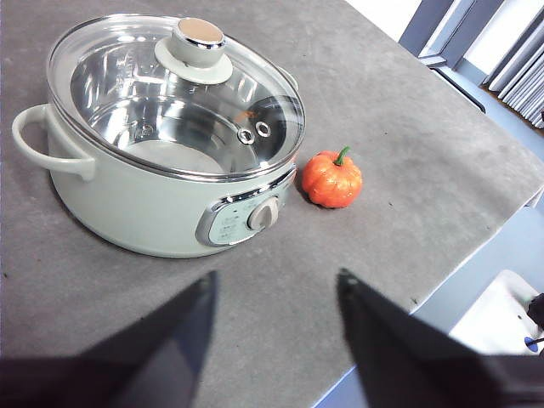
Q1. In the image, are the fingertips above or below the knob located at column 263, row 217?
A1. Below

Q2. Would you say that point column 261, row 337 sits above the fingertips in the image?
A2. No

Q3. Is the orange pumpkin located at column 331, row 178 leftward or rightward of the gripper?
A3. Right

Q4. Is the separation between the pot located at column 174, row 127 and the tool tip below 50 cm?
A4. Yes

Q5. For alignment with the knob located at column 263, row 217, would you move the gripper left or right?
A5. Left

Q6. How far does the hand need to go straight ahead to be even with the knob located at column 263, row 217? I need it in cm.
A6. About 23.1 cm

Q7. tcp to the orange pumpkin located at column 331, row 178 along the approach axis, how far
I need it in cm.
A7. About 36.9 cm

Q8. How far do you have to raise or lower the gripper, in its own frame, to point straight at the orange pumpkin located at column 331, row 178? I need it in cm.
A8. Down: 7.2 cm

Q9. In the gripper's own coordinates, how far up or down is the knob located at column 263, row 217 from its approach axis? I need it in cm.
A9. Down: 7.1 cm

